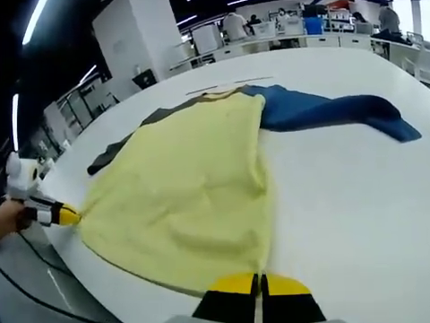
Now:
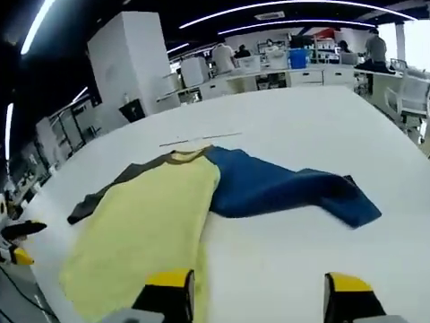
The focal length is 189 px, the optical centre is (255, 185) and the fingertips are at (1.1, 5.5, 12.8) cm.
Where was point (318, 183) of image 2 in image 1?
[362, 103]
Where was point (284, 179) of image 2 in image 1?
[328, 101]
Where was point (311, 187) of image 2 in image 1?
[356, 105]
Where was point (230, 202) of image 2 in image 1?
[279, 120]
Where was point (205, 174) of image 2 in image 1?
[249, 101]
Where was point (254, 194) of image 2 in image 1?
[302, 112]
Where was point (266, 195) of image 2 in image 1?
[313, 113]
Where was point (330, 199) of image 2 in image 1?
[374, 118]
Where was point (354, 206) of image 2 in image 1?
[398, 125]
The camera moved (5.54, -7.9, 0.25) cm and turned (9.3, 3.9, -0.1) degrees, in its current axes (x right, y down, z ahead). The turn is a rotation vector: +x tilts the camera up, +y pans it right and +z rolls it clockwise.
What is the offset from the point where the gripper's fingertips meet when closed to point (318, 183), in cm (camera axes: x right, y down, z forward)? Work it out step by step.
In image 1: (362, 103)
Lens distortion: too large to triangulate
Depth: about 24.7 cm
Right of the camera: about 8.6 cm
Down from the camera: about -0.3 cm
Offset = (right, down, depth) - fingertips = (8.6, -0.3, 24.7) - (1.1, 5.5, 12.8) = (7.5, -5.8, 11.9) cm
Between the fingers? no
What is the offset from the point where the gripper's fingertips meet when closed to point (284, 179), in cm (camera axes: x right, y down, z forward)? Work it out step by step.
In image 1: (328, 101)
Lens distortion: too large to triangulate
Depth: about 27.3 cm
Right of the camera = (x - centre x) * depth / focal length = (284 - 255) * 27.3 / 189 = 4.2 cm
Down from the camera = (y - centre y) * depth / focal length = (179 - 185) * 27.3 / 189 = -0.9 cm
Offset = (right, down, depth) - fingertips = (4.2, -0.9, 27.3) - (1.1, 5.5, 12.8) = (3.1, -6.4, 14.5) cm
Between the fingers? no
